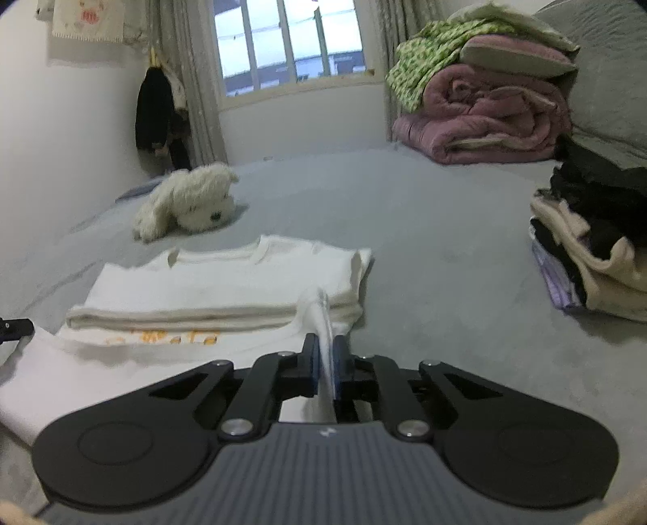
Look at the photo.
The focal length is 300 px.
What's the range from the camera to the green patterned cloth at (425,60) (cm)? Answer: 75.9 cm
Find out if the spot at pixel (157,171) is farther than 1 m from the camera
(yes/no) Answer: yes
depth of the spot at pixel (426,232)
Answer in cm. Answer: 35.7 cm
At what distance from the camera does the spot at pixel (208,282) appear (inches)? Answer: 11.7 in
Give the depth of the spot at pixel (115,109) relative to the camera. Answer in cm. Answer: 166.3 cm
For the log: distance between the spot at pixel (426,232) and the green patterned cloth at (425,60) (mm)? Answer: 764 mm
